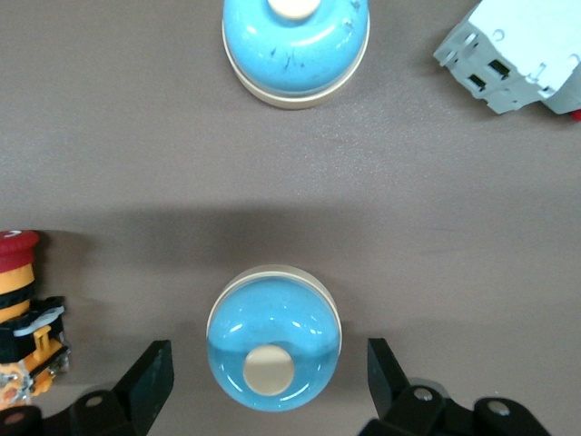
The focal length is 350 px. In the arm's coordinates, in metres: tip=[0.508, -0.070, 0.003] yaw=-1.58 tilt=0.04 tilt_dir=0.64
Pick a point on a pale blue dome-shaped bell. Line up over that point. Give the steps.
Pale blue dome-shaped bell: at (273, 335)
Where the gripper would land: (269, 347)
Error right in the image ~ 0.004 m
Error up in the image ~ 0.015 m
Image right, in the arm's axes = (cos(yaw), sin(yaw)) = (cos(-1.58), sin(-1.58)) = (-0.009, -1.000)
Image up, in the arm's axes = (-sin(yaw), cos(yaw)) = (1.000, -0.009)
Move = error right * image right + error up * image up = 0.004 * (-0.009, -1.000) + 0.015 * (1.000, -0.009) = (0.015, -0.004) m
Goal = tip + move = (0.508, -0.070) + (0.015, -0.004) = (0.523, -0.074) m
Distance to move = sqrt(0.015**2 + (-0.004)**2) = 0.016 m
Lined up already (within 0.02 m)? 0.016 < 0.02, so yes
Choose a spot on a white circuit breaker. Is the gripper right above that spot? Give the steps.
White circuit breaker: at (513, 52)
Where the gripper would land: (269, 347)
Error right in the image ~ 0.094 m
Error up in the image ~ 0.122 m
Image right, in the arm's axes = (cos(yaw), sin(yaw)) = (cos(-1.58), sin(-1.58)) = (-0.009, -1.000)
Image up, in the arm's axes = (-sin(yaw), cos(yaw)) = (1.000, -0.009)
Move = error right * image right + error up * image up = 0.094 * (-0.009, -1.000) + 0.122 * (1.000, -0.009) = (0.121, -0.095) m
Goal = tip + move = (0.508, -0.070) + (0.121, -0.095) = (0.629, -0.165) m
Distance to move = sqrt(0.121**2 + (-0.095)**2) = 0.154 m
Lined up (within 0.02 m)? 0.154 >= 0.02, so no
